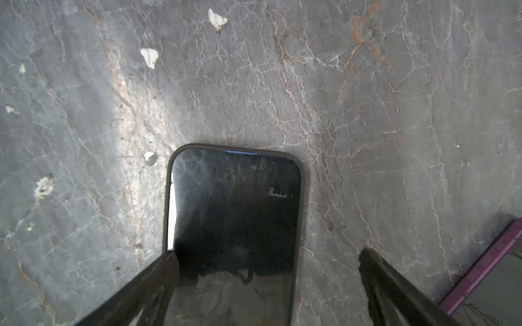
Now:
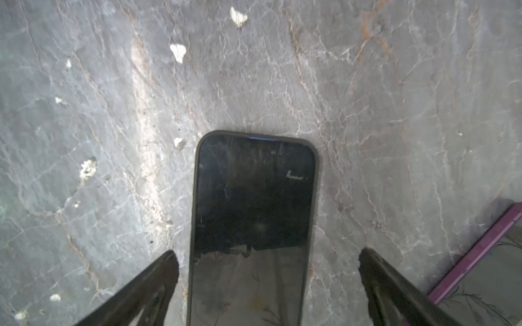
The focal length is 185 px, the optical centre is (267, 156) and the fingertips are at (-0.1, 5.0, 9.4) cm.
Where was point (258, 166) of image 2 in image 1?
[237, 183]
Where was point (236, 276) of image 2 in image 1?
[213, 307]
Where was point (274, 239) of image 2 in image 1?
[255, 265]
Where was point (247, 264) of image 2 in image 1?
[224, 294]
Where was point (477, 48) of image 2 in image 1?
[473, 56]
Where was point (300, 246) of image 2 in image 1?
[285, 273]
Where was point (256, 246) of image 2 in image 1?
[235, 272]
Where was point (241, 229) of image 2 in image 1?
[218, 253]
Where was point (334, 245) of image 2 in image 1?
[324, 268]
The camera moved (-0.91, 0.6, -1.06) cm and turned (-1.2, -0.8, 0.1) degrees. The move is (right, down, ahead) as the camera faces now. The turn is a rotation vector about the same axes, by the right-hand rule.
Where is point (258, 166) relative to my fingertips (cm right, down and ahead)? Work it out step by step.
In image 1: (237, 183)
Lens distortion: small
With the camera's turn undone = (237, 183) rotated by (1.2, 0.8, -0.1) degrees = (240, 179)
Disparity in x = 240 − 258 = -18 px
Pixels from centre = 240 − 267 = -27 px
Depth = (focal length × move right − pixels from centre × move ahead) / disparity = (185 × (-0.91) − (-27) × (-1.06)) / (-18) = (-168.35 − 28.62) / (-18) = -196.97 / (-18) = 10.9 cm
Right of the camera = (x − centre x) × depth / focal length = (258 − 267) × 10.9 / 185 = -0.5 cm
Down from the camera = (y − centre y) × depth / focal length = (166 − 156) × 10.9 / 185 = 0.6 cm
From the fingertips = (right, down, depth) − fingertips = (-0.5, 0.6, 10.9) − (-0.1, 5.0, 9.4) = (-0.4, -4.4, 1.5) cm
If I closed now, would that point be between the fingertips? no
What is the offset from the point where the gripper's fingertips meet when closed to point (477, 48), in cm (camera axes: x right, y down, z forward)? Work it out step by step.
In image 1: (473, 56)
Lens distortion: small
With the camera's turn undone = (473, 56) rotated by (1.2, 0.8, -0.1) degrees = (481, 49)
Disparity in x = 481 − 477 = 4 px, too small to triangulate
Depth ≈ 13.7 cm
Right of the camera ≈ 15.6 cm
Down from the camera ≈ -7.5 cm
From the fingertips = (right, down, depth) − fingertips = (15.6, -7.5, 13.7) − (-0.1, 5.0, 9.4) = (15.7, -12.5, 4.3) cm
If I closed now, would that point be between the fingertips? no
